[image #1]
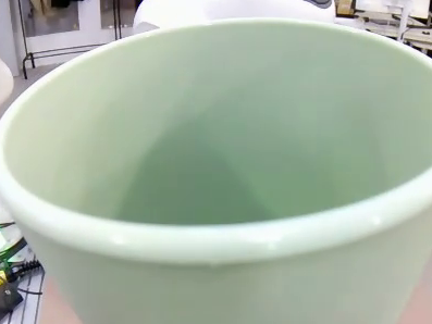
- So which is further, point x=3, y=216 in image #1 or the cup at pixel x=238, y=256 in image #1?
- Point x=3, y=216 in image #1
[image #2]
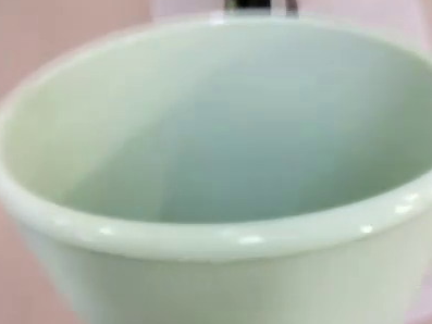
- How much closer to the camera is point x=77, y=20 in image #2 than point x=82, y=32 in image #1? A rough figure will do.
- 3.4 m
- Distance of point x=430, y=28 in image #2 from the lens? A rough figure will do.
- 0.4 m
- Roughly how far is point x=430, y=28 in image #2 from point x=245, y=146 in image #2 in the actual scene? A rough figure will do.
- 0.4 m
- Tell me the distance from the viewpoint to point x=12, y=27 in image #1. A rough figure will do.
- 3.4 m
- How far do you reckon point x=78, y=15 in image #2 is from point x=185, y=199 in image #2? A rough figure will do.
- 0.4 m
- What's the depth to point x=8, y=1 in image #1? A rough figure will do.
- 3.3 m
